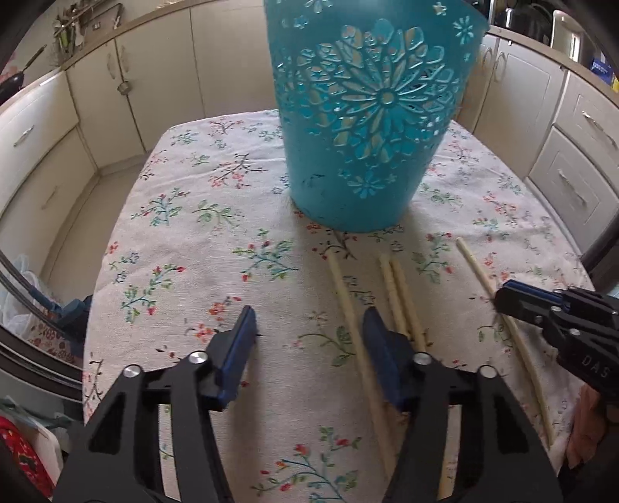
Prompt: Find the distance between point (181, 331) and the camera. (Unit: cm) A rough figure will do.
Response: about 12 centimeters

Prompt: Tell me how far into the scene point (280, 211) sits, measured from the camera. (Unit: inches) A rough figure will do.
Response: about 7 inches

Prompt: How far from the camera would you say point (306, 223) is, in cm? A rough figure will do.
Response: about 17 centimeters

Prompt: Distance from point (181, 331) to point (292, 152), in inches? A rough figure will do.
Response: about 5 inches

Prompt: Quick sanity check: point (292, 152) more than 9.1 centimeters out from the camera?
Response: yep

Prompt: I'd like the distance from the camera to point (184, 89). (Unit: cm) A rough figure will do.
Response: about 75 centimeters

